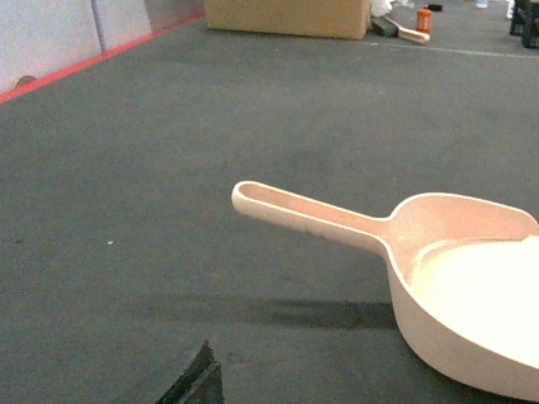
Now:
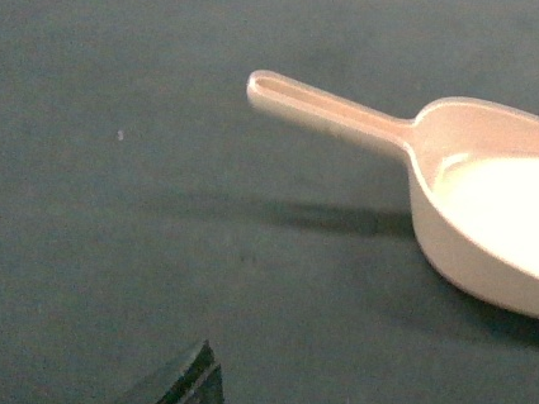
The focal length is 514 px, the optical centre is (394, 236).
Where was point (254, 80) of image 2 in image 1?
[237, 189]
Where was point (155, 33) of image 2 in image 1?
[143, 142]
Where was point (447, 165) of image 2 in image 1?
[423, 255]
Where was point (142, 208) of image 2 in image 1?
[130, 313]
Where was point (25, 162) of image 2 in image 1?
[16, 274]
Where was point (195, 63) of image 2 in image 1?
[182, 169]
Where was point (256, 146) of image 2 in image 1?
[241, 246]
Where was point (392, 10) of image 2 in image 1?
[366, 109]
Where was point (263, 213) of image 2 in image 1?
[248, 311]
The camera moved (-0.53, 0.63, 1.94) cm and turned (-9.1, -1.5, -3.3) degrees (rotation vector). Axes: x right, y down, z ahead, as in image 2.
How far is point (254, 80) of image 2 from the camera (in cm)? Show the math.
Same point in image 1: (237, 189)
Lens distortion: small
Corrected for the turn = (237, 189) rotated by (9.1, 1.5, 3.3) degrees = (253, 97)
Disparity in y = 97 − 80 = 17 px
Pixels from centre = 97 − 236 = -139 px
Depth = (focal length × move down − pixels from centre × move ahead) ÷ disparity = (514 × 0.63 − (-139) × 1.94) ÷ 17 = (323.82 − (-269.66)) ÷ 17 = 593.48 ÷ 17 = 34.9 cm
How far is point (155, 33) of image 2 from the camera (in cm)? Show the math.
Same point in image 1: (143, 142)
Lens distortion: small
Corrected for the turn = (143, 142) rotated by (9.1, 1.5, 3.3) degrees = (157, 41)
Disparity in y = 41 − 33 = 8 px, too small to triangulate
Depth ≈ 69.0 cm
